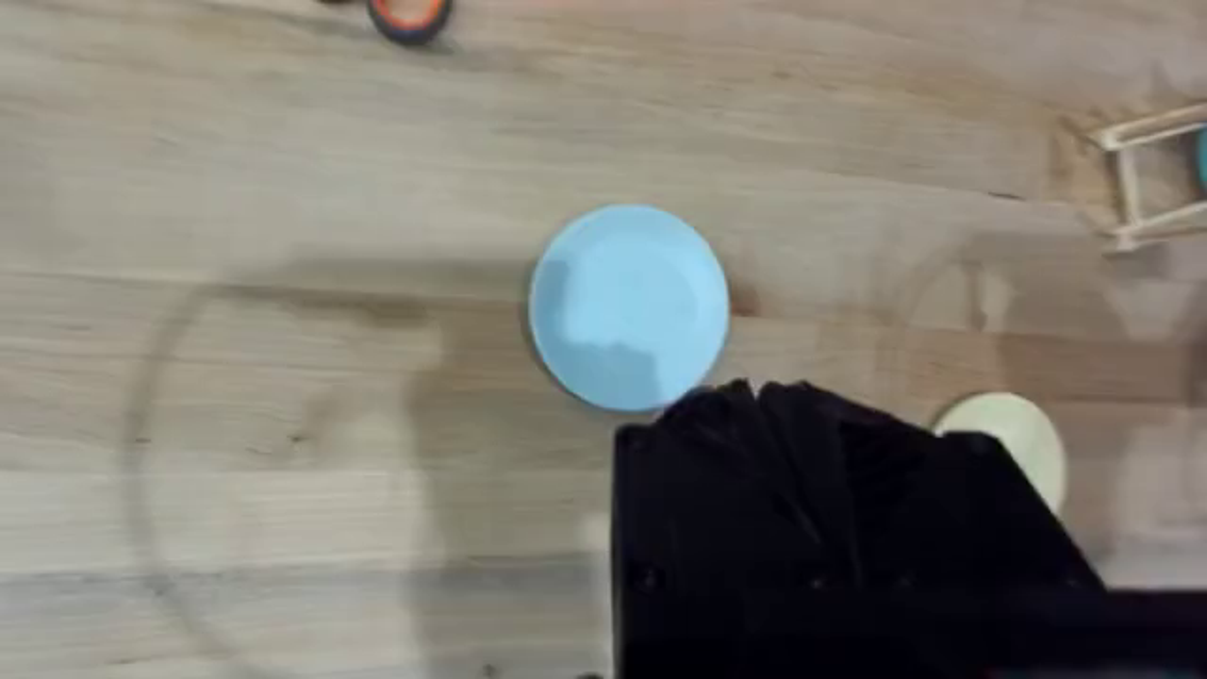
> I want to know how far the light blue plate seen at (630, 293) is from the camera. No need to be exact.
Approximately 15 in.
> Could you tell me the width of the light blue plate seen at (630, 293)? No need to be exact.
Approximately 4 in.
